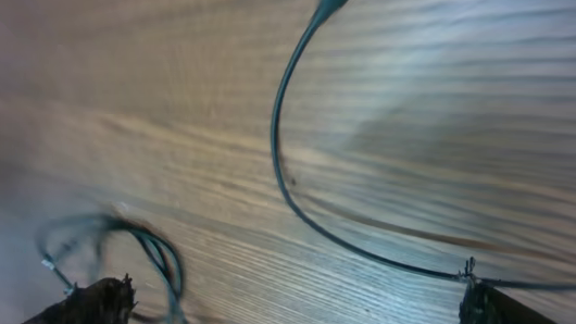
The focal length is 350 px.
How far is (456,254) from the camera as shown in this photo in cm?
20.3

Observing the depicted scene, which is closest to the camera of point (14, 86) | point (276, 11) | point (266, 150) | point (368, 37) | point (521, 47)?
point (521, 47)

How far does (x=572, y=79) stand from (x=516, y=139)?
3.5 cm

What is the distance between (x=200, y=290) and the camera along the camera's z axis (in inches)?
12.11

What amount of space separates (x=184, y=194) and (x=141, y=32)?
12.8cm

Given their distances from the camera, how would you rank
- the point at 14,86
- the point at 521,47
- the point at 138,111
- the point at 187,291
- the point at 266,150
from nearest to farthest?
the point at 521,47, the point at 266,150, the point at 138,111, the point at 187,291, the point at 14,86

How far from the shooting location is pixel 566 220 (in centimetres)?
17.5

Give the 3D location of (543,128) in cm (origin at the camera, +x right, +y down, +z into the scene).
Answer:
(12.8, -1.7, 17.1)

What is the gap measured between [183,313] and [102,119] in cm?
18.9

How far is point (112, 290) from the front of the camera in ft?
0.280

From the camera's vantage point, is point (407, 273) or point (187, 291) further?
point (187, 291)

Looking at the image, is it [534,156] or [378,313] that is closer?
[534,156]

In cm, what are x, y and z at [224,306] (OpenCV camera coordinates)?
(-5.4, 12.3, 29.9)

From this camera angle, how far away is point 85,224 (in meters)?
0.360

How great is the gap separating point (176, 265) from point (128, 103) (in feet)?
0.473

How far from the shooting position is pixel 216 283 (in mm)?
297

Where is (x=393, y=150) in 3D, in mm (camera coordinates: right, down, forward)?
(63, -7, 206)

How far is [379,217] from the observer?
220mm

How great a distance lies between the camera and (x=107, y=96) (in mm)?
302

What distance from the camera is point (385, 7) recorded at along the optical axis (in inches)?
7.52

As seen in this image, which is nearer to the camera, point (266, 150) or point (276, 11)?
point (276, 11)

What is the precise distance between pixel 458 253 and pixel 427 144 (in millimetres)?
68

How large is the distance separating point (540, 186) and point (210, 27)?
0.221 m
